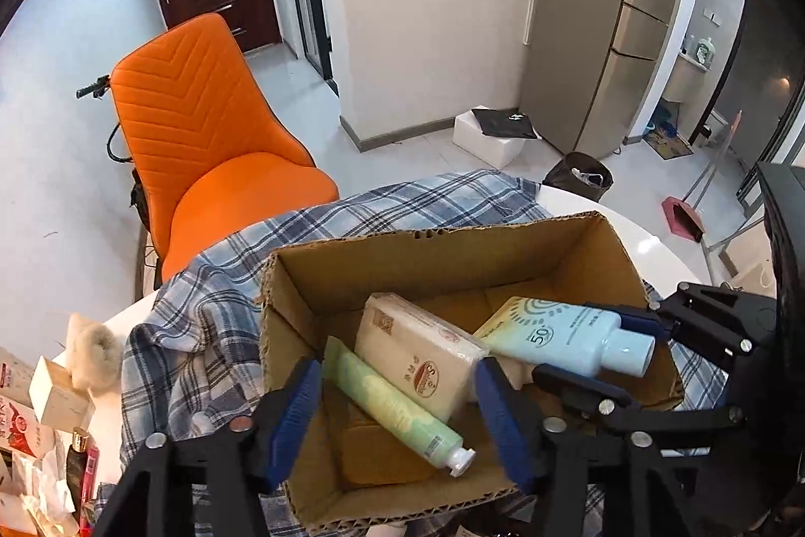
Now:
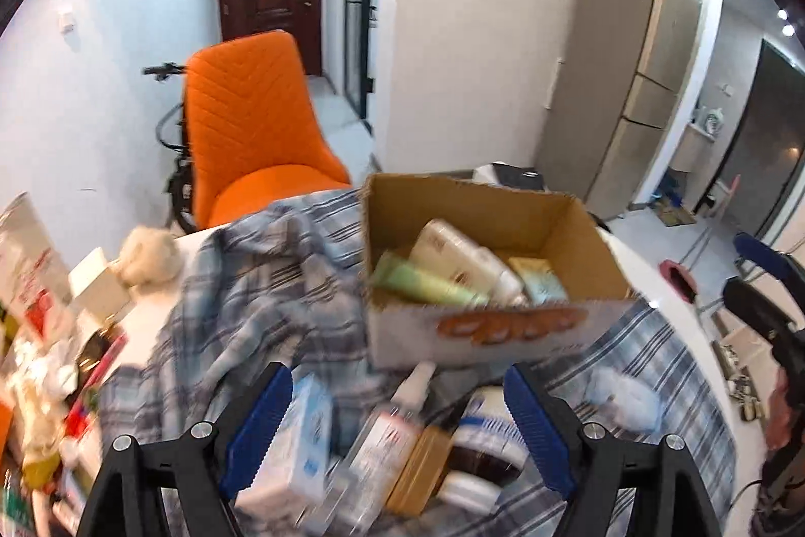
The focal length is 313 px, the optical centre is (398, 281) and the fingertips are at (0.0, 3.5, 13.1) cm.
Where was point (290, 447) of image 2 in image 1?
out of view
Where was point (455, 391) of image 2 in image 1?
[439, 519]
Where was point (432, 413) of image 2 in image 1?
out of view
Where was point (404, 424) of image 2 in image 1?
out of view
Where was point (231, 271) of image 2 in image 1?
[166, 368]
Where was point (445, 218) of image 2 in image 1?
[390, 288]
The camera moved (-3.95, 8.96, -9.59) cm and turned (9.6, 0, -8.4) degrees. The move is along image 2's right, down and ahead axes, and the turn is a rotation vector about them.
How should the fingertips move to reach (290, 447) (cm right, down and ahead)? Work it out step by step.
Same point in image 1: out of view, so can't triangulate
Estimated depth ≈ 14.1 cm
Right of the camera ≈ -5.6 cm
Down from the camera ≈ 8.7 cm
Offset = (right, down, depth) - fingertips = (-5.6, 8.7, 14.1) - (0.0, 3.5, 13.1) = (-5.6, 5.2, 1.0) cm
Between the fingers? no
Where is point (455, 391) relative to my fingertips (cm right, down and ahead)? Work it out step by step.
Same point in image 1: (439, 519)
Lens distortion: too large to triangulate
Estimated depth ≈ 22.7 cm
Right of the camera ≈ 4.4 cm
Down from the camera ≈ 8.4 cm
Offset = (right, down, depth) - fingertips = (4.4, 8.4, 22.7) - (0.0, 3.5, 13.1) = (4.4, 4.9, 9.6) cm
Between the fingers? no
